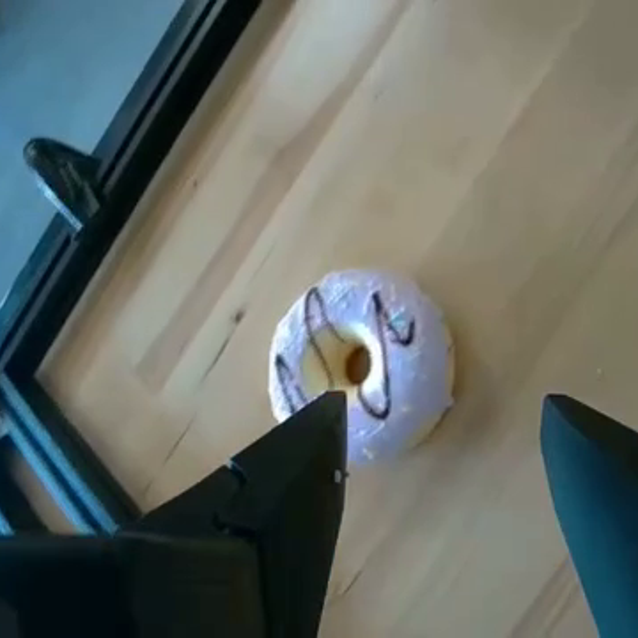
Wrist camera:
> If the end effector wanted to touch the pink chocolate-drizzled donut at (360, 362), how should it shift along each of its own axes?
You'd move 1.2 in left, 1.8 in down and 5.3 in forward.
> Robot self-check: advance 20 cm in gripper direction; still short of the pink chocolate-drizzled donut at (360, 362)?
No
